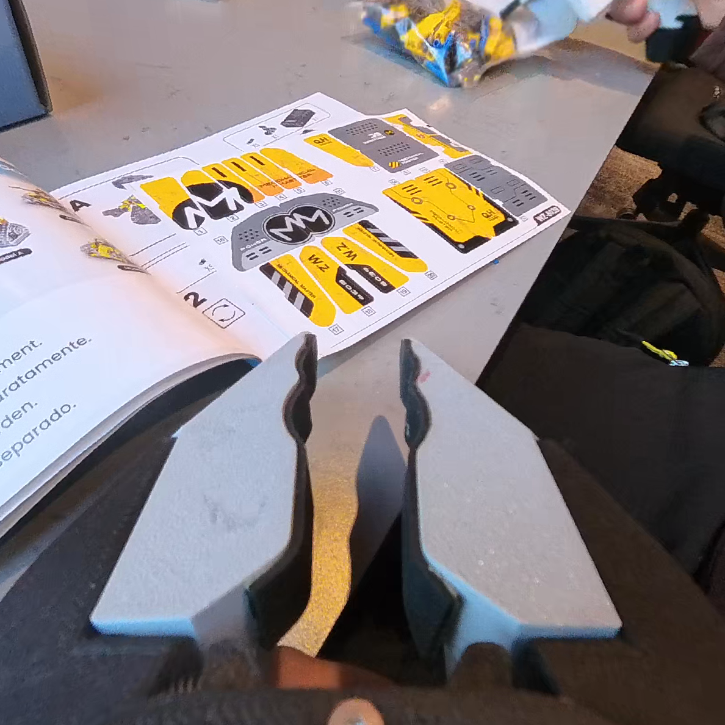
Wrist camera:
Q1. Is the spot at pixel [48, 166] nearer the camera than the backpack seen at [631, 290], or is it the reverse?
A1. spot at pixel [48, 166]

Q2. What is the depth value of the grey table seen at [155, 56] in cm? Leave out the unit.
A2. 31.8

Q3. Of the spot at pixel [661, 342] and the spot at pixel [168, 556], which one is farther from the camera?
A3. spot at pixel [661, 342]

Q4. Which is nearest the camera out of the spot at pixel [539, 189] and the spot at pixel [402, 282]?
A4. spot at pixel [402, 282]

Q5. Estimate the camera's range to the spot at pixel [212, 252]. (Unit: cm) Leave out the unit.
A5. 20.1

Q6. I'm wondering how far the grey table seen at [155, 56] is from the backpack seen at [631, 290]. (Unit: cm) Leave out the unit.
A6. 69.4

